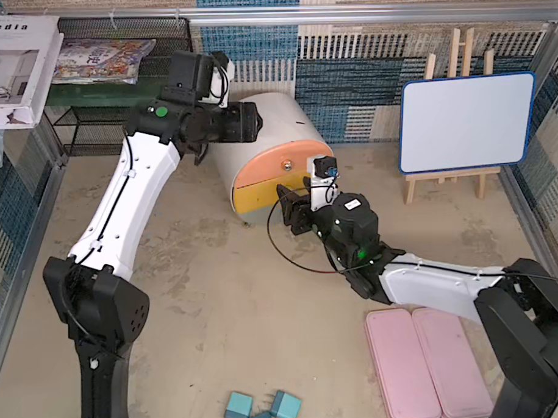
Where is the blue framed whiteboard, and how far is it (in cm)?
(478, 119), 102.4 cm
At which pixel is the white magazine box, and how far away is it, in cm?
(2, 66), 77.5 cm
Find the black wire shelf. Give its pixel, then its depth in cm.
(73, 130), 116.8 cm
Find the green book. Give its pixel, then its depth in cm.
(162, 93), 64.9 cm
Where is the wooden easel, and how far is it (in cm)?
(468, 35), 97.1 cm
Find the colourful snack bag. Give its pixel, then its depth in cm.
(80, 60), 85.7 cm
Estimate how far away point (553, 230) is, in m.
1.068
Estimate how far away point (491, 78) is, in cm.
101.6
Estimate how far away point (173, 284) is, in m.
0.987
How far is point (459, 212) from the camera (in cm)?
109.1
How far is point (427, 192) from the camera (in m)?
1.131
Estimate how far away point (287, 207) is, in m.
0.804
